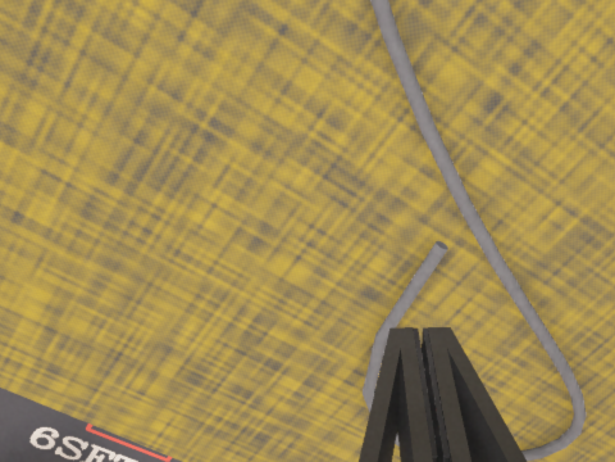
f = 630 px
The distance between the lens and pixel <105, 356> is twenty centimetres.
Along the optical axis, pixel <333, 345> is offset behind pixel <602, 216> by three centimetres.
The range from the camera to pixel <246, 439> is twenty-two centimetres.
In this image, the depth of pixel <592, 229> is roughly seventeen centimetres.
